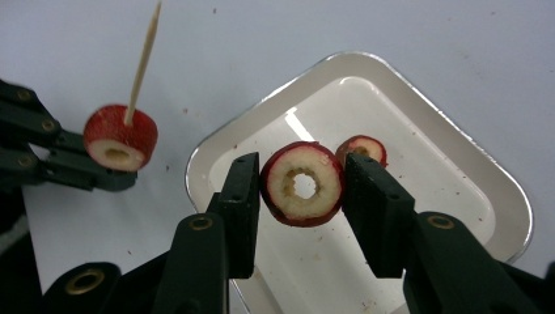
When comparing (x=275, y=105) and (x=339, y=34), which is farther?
(x=339, y=34)

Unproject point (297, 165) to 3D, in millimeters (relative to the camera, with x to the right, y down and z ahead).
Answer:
(6, 3, 81)

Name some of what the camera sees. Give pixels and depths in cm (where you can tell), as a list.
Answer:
- cored red fruit ring (303, 185)
- tray (458, 131): 15.6 cm

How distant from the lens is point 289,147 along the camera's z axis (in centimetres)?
8.3

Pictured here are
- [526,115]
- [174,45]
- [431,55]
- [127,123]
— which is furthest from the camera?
[174,45]

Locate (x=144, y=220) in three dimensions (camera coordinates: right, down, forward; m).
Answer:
(-0.091, 0.044, 0.195)

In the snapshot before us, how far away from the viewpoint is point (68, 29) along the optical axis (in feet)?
0.940

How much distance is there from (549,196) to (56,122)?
0.269 meters

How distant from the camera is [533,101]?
172mm

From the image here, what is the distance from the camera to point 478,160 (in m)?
0.153

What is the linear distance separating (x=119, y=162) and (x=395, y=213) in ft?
0.392

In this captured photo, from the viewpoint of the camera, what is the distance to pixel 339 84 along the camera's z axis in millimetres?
200

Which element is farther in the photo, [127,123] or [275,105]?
[275,105]

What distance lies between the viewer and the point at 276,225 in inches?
6.82

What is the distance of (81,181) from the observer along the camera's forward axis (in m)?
0.147

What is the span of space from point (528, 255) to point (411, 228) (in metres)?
0.129

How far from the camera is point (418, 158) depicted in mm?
171

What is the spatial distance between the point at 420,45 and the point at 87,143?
0.214m
